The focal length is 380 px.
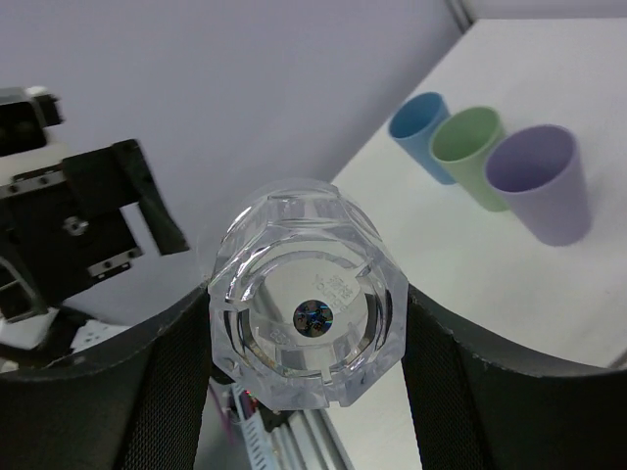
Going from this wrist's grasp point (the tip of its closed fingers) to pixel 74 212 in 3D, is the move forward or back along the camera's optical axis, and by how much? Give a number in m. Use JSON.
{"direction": "forward", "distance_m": 0.144}

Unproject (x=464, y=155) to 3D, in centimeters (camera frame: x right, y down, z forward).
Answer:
(20.7, -10.9, 51.6)

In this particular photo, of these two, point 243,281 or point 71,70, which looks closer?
point 243,281

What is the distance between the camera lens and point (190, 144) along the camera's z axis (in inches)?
29.10

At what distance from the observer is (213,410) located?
88mm

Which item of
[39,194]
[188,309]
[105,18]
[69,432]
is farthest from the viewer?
[105,18]

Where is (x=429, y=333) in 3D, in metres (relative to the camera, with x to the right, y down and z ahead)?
(0.028, 0.023, 0.092)

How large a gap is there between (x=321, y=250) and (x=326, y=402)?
5.1cm

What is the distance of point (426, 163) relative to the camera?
1.858 feet

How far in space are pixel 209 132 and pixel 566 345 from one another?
0.659 metres

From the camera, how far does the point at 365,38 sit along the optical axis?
0.772m

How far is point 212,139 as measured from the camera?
749 mm

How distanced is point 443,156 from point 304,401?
438mm

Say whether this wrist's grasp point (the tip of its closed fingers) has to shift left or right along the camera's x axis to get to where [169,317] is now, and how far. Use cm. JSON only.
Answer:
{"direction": "left", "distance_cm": 3.6}

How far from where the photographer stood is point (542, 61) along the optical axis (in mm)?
607

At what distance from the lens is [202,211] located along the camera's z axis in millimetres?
811

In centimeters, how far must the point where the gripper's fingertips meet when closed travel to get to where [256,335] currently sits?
2.8

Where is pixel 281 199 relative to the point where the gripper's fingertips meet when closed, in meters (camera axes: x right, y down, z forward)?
(-0.010, -0.035, 0.001)

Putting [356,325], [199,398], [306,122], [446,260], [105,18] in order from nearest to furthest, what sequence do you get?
[199,398]
[356,325]
[446,260]
[105,18]
[306,122]

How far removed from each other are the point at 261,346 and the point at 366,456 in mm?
414

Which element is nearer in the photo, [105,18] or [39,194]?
[39,194]

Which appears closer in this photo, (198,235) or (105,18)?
(105,18)

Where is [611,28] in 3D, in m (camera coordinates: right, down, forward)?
(0.435, -0.300, 0.551)

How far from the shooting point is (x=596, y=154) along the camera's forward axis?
0.468 metres

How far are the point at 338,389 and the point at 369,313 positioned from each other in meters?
0.028

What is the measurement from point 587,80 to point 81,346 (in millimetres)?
827

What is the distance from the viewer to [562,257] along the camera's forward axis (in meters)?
0.432
